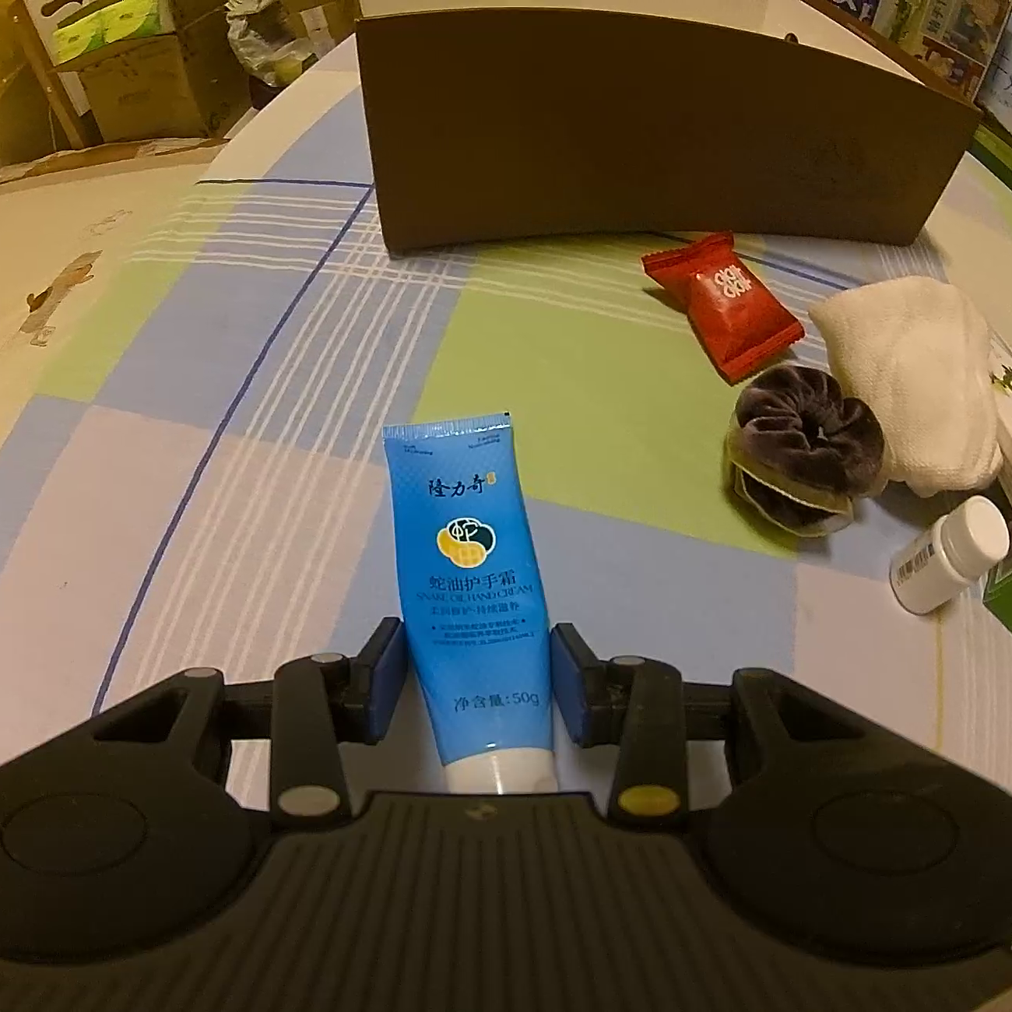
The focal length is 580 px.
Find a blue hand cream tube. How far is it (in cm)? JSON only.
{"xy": [470, 588], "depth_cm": 15.1}
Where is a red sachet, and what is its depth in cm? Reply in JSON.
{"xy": [743, 325], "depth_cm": 21.9}
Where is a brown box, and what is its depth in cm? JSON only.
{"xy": [509, 121], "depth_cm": 20.1}
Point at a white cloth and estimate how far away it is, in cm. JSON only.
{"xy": [907, 342], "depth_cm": 16.7}
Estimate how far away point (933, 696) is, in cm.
15.7
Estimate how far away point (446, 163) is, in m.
0.216
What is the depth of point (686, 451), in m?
0.207
